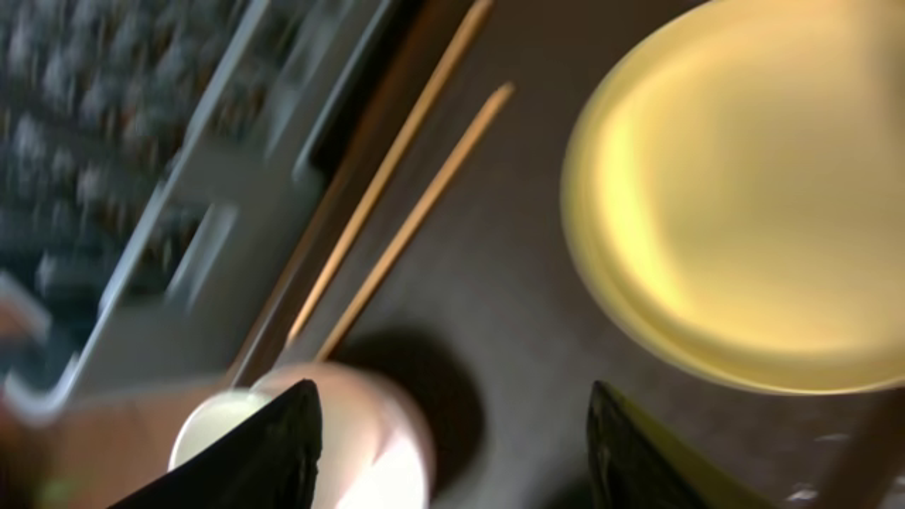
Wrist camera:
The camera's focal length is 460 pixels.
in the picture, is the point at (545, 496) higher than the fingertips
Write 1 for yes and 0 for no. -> 0.
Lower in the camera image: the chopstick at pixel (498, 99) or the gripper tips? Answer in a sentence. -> In the camera image, the gripper tips appear lower than the chopstick at pixel (498, 99).
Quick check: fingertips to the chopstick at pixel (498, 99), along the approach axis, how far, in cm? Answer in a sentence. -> In the pointing direction, the distance still to close between the jaws and the chopstick at pixel (498, 99) is 20.4 cm.
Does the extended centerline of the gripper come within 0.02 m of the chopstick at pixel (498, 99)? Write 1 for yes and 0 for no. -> 0
